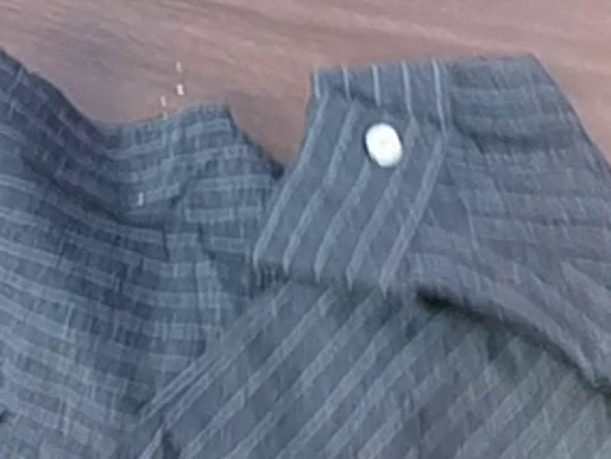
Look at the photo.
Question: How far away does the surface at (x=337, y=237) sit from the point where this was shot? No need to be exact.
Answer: 23 cm

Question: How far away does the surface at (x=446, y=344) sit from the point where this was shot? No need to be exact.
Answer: 22 cm

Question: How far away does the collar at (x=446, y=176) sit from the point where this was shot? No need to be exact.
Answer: 23 cm

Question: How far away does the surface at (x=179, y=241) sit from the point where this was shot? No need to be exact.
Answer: 26 cm

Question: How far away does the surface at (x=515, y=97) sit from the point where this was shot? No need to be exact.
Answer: 24 cm

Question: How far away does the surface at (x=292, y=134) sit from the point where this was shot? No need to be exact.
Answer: 28 cm

